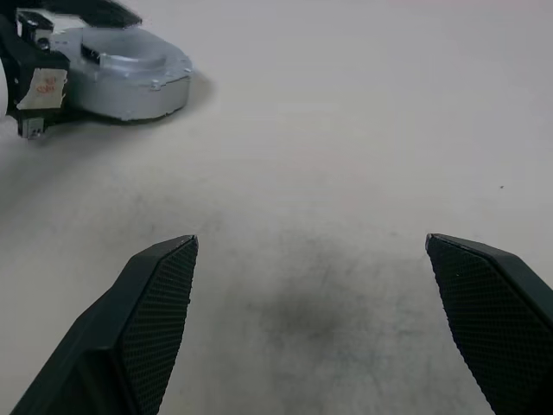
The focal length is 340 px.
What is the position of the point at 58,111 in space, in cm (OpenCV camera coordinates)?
(-12.7, -5.7, 20.1)

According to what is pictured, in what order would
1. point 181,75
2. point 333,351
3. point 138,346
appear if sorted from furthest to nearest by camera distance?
point 181,75 > point 333,351 > point 138,346

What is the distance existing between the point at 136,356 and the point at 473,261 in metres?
0.07

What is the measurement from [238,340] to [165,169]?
0.11m

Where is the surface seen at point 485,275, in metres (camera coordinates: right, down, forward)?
(0.048, 0.015, 0.075)

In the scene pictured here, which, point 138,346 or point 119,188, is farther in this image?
point 119,188

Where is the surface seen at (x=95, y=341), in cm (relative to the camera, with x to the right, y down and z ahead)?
(-2.9, 2.2, 5.6)

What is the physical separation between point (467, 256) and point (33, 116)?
0.22m

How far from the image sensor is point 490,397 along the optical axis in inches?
2.76

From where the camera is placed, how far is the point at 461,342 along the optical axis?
0.265 ft

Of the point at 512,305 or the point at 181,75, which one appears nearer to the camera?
the point at 512,305

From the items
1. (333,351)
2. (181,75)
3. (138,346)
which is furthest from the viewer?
(181,75)

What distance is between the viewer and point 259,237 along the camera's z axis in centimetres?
16.1

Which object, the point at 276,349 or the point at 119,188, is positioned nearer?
the point at 276,349

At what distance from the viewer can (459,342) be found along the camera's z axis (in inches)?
3.22

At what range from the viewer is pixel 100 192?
185mm

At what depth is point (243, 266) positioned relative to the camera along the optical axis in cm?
15.0

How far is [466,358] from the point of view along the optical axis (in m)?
0.08

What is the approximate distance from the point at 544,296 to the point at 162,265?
0.08 metres

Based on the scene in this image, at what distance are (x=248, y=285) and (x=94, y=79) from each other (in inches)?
6.31

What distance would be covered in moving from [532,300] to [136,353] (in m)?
0.07

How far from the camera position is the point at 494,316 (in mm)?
71

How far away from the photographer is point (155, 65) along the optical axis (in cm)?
21.7
